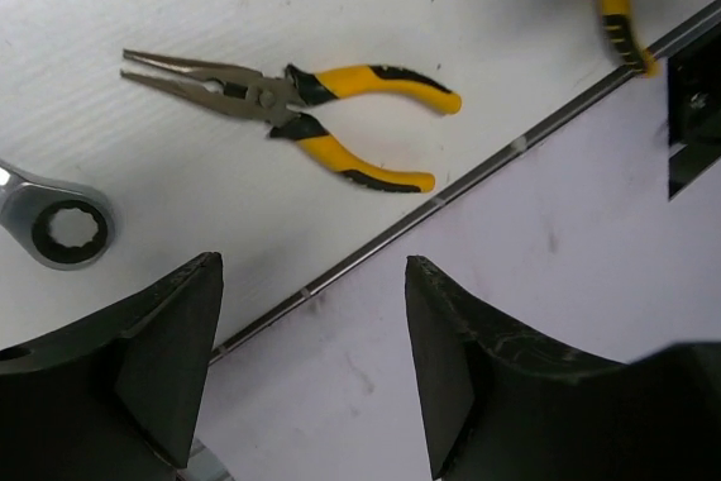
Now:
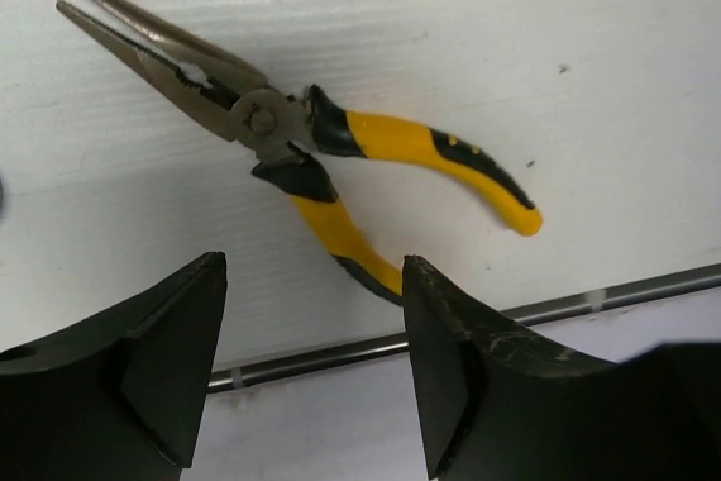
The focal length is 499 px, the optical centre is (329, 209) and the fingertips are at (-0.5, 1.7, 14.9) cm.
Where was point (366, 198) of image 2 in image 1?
[348, 126]
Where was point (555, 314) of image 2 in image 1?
[499, 165]
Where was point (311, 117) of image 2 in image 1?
[295, 85]
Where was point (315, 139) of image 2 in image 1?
[302, 98]
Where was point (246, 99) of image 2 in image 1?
[252, 87]
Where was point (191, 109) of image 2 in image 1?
[221, 107]
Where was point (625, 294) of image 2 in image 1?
[539, 133]
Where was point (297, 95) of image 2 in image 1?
[279, 75]
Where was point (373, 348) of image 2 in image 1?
[389, 234]
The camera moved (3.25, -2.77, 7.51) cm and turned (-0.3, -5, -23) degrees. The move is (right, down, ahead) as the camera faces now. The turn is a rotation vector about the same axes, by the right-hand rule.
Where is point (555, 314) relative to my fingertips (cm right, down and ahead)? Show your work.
Match in image 1: (499, 165)
Lens distortion: small
Corrected for the turn = (499, 165) rotated by (0.3, 5, 23) degrees = (553, 242)
Shift in y = 242 − 314 = -72 px
Pixels from centre = 242 − 209 = 33 px
Depth = (focal length × move down − pixels from centre × move ahead) ÷ shift = (499 × (-2.77) − 33 × 7.51) ÷ (-72) = (-1382.23 − 247.83) ÷ (-72) = -1630.06 ÷ (-72) = 22.6 cm
Right of the camera ≈ 10.4 cm
Down from the camera ≈ 4.8 cm
Offset = (right, down, depth) − fingertips = (10.4, 4.8, 22.6) − (-0.5, 1.7, 14.9) = (10.9, 3.1, 7.7) cm
Is that point where the fingertips would close? no
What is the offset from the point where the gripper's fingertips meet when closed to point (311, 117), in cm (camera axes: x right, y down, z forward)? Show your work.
Match in image 1: (295, 85)
Lens distortion: small
Corrected for the turn = (295, 85) rotated by (0.3, 5, 23) degrees = (389, 87)
Shift in x = 389 − 311 = 78 px
Pixels from centre = 389 − 329 = 60 px
Depth = (focal length × move right − pixels from centre × move ahead) ÷ shift = (499 × 3.25 − 60 × 7.51) ÷ 78 = (1621.75 − 450.6) ÷ 78 = 1171.15 ÷ 78 = 15.0 cm
Right of the camera = (x − centre x) × depth ÷ focal length = (311 − 329) × 15.0 ÷ 499 = -0.5 cm
Down from the camera = (y − centre y) × depth ÷ focal length = (117 − 209) × 15.0 ÷ 499 = -2.8 cm
Offset = (right, down, depth) − fingertips = (-0.5, -2.8, 15.0) − (-0.5, 1.7, 14.9) = (0.0, -4.5, 0.1) cm
Is that point where the fingertips would close? no
